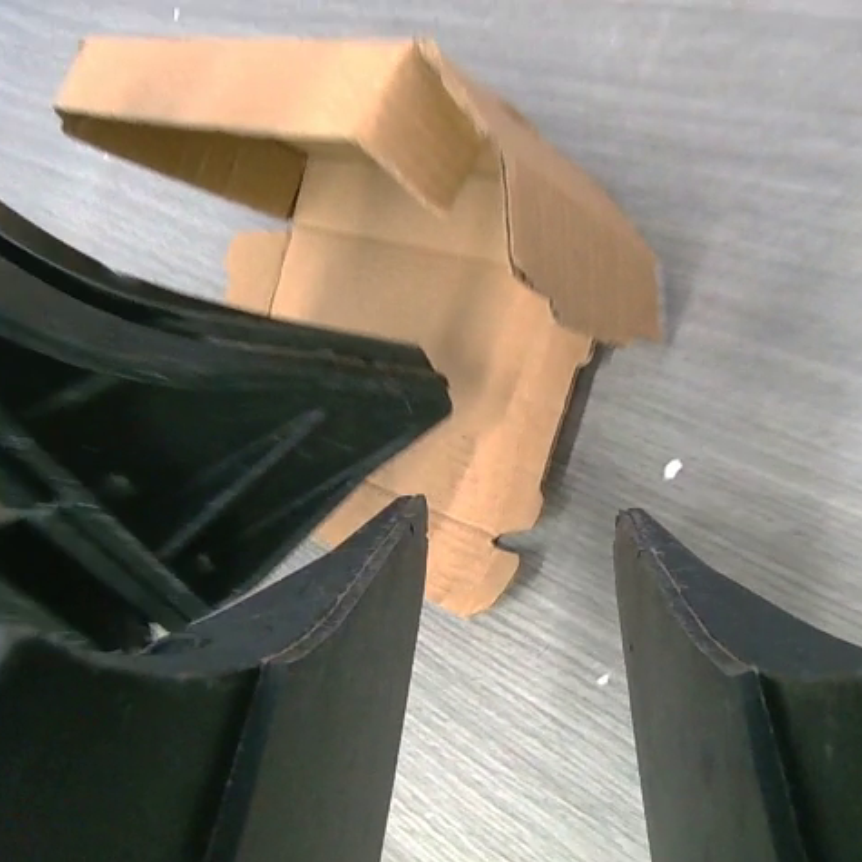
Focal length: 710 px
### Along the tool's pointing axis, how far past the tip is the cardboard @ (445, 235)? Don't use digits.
twelve centimetres

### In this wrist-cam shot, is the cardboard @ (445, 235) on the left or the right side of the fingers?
left

